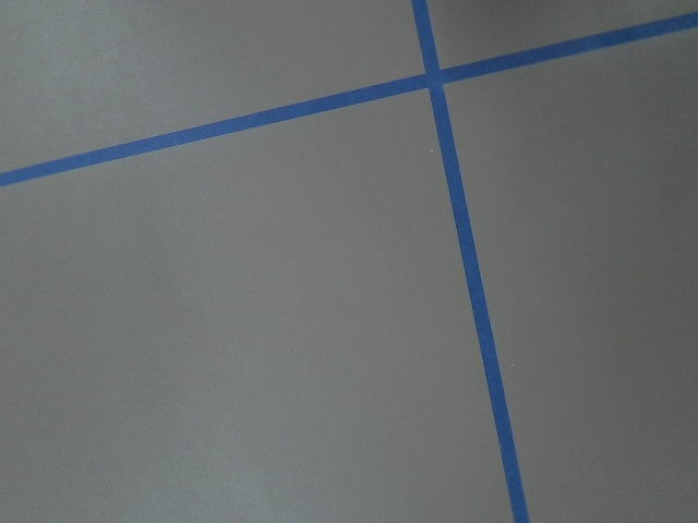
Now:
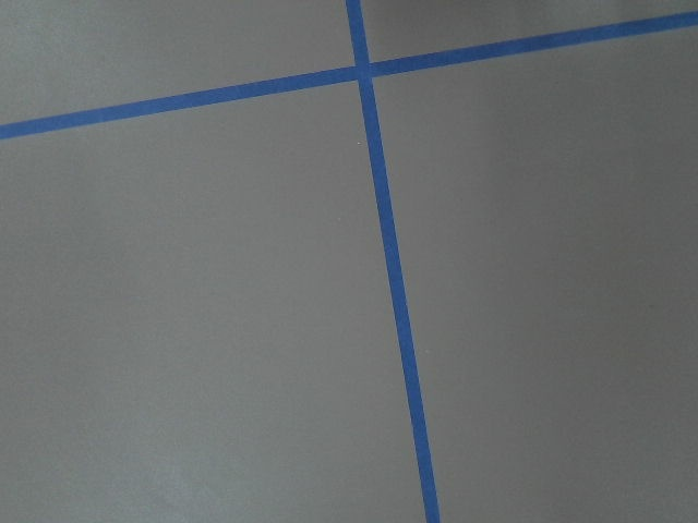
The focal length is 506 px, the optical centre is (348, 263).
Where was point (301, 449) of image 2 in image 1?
[383, 468]
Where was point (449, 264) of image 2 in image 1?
[532, 271]
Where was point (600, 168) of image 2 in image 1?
[693, 163]
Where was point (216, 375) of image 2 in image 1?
[294, 392]
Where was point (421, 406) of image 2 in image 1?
[508, 423]
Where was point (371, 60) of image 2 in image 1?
[441, 67]
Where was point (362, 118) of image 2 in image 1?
[434, 125]
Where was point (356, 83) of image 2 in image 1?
[427, 91]
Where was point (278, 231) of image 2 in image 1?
[352, 244]
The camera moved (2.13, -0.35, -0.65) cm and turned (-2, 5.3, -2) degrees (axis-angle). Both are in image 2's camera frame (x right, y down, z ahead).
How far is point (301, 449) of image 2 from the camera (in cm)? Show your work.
Same point in image 1: (383, 468)
Lens distortion: small
Corrected for the turn = (383, 468) rotated by (2, -5.3, 2) degrees = (329, 448)
Disparity in x = 329 - 301 = 28 px
Pixels from centre = 329 - 348 = -19 px
Depth = (focal length * move right - pixels from centre * move ahead) / disparity = (506 * 2.13 - (-19) * (-0.65)) / 28 = (1077.78 - 12.35) / 28 = 1065.43 / 28 = 38.1 cm
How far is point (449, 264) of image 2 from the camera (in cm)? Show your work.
Same point in image 1: (532, 271)
Lens distortion: small
Corrected for the turn = (532, 271) rotated by (2, -5.3, 2) degrees = (480, 259)
Disparity in x = 480 - 449 = 31 px
Pixels from centre = 480 - 348 = 132 px
Depth = (focal length * move right - pixels from centre * move ahead) / disparity = (506 * 2.13 - 132 * (-0.65)) / 31 = (1077.78 - (-85.8)) / 31 = 1163.58 / 31 = 37.5 cm
